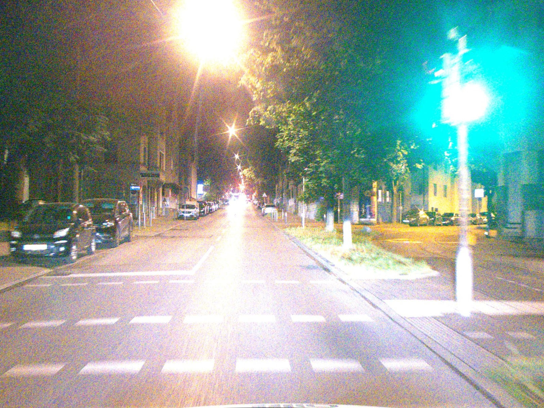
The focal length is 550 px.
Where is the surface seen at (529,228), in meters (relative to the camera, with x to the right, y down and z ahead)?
(9.01, 0.82, 19.34)

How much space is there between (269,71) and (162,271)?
533 centimetres

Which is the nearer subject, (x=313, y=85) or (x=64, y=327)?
(x=64, y=327)

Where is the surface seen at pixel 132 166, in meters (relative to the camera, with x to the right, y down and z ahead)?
(-11.43, -2.96, 44.95)

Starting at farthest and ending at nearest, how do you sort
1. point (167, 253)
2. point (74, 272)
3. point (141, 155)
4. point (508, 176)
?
point (141, 155), point (508, 176), point (167, 253), point (74, 272)

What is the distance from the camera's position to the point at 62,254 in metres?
14.2

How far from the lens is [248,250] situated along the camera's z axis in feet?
59.9

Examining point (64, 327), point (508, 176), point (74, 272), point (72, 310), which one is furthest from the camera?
point (508, 176)

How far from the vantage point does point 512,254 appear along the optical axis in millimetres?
16846

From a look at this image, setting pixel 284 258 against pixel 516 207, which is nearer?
pixel 284 258

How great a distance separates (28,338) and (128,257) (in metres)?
9.67

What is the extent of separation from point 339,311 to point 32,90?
1981 cm

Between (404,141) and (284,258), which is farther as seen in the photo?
(404,141)

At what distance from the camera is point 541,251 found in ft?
58.1

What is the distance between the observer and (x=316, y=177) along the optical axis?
27891mm

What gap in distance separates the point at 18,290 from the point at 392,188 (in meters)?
41.7

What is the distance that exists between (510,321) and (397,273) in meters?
4.11

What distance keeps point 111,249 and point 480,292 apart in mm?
13036

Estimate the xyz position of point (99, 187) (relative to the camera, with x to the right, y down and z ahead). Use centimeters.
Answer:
(-1422, -127, 4497)

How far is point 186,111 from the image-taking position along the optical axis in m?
78.7

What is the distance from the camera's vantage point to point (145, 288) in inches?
390

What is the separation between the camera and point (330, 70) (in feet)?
48.4

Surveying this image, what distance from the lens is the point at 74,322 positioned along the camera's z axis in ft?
23.6
